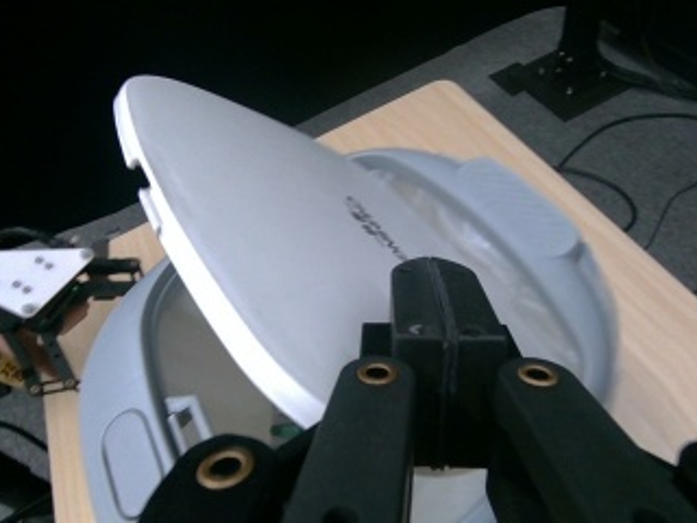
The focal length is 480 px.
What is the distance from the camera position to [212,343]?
0.855ft

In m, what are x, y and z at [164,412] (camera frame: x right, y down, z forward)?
(-0.073, 0.061, 0.194)

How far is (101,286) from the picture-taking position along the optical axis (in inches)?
16.34

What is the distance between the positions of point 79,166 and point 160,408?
1359mm

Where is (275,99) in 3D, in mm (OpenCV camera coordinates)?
(-221, -500, 1473)

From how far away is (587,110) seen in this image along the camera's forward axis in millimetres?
1412

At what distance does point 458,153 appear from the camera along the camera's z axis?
1.858 ft

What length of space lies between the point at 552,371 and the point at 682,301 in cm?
44.0

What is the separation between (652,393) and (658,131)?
123.6 cm

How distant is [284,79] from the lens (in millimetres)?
1441

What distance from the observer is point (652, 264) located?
17.19 inches

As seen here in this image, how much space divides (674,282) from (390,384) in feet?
1.526

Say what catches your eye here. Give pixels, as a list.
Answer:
- lid (268,251)

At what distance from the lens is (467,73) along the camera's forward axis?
1622 millimetres

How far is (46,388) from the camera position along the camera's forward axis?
390 millimetres

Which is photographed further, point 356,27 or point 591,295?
point 356,27

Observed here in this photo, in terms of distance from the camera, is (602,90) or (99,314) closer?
(99,314)

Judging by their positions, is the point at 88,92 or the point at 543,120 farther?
the point at 543,120
